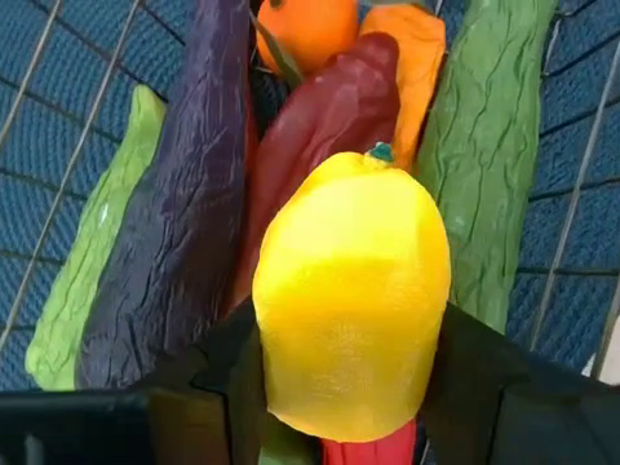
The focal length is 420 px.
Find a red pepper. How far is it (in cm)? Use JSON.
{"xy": [323, 118], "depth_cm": 13.4}
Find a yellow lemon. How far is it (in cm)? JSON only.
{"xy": [351, 291], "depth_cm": 7.7}
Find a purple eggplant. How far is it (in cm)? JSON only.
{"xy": [181, 208], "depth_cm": 12.4}
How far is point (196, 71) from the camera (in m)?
0.13
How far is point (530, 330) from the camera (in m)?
0.16
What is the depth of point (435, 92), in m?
0.15
